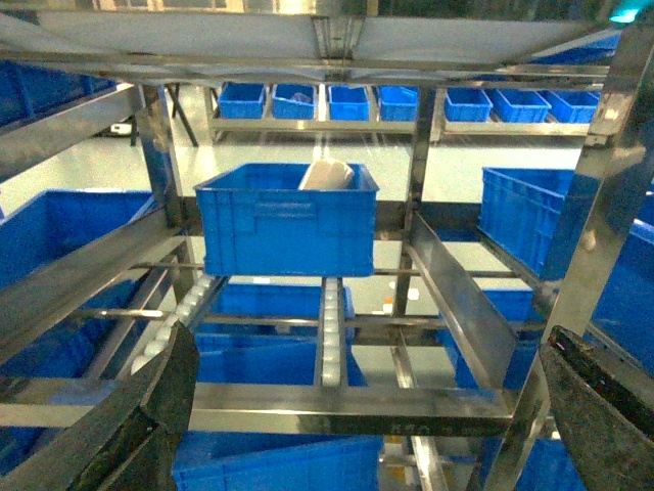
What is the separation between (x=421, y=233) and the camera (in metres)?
0.994

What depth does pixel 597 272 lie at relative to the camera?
0.349 meters

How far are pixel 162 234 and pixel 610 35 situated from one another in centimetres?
102.7

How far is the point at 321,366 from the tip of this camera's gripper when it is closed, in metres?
0.450

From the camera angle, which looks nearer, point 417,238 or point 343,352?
point 343,352

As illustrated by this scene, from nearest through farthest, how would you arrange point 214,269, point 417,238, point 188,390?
point 188,390 < point 214,269 < point 417,238

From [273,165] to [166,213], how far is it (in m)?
0.321

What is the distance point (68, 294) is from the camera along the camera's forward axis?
0.721 meters

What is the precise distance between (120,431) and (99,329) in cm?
101.6

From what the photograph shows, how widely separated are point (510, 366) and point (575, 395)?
41.4 centimetres

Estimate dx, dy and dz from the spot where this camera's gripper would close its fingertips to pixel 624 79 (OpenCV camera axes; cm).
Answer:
(19.1, -14.3, 18.2)

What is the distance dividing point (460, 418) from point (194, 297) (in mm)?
458

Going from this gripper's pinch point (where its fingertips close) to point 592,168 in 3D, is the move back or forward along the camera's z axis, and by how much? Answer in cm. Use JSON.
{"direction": "forward", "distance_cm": 21.7}

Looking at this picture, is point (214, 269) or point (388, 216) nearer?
point (214, 269)

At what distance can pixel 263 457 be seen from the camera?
0.672 m

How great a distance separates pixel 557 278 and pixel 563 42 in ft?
0.671

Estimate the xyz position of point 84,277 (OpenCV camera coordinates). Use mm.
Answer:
(-468, 44, 767)

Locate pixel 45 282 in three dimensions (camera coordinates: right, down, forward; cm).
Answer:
(-47.0, 4.7, 66.6)

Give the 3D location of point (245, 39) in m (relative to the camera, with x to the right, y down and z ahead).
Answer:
(-0.083, -0.199, 0.381)

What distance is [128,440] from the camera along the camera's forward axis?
0.074 meters

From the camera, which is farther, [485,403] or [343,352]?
[343,352]

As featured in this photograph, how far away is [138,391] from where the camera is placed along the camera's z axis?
0.078m

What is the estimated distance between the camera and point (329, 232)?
2.421 ft

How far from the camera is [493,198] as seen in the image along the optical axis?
1.043m

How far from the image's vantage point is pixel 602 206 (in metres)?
0.318

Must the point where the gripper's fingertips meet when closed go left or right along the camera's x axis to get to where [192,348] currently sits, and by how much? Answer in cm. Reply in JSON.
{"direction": "left", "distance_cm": 4.2}

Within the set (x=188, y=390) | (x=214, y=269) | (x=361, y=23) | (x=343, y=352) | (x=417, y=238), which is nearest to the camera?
(x=188, y=390)
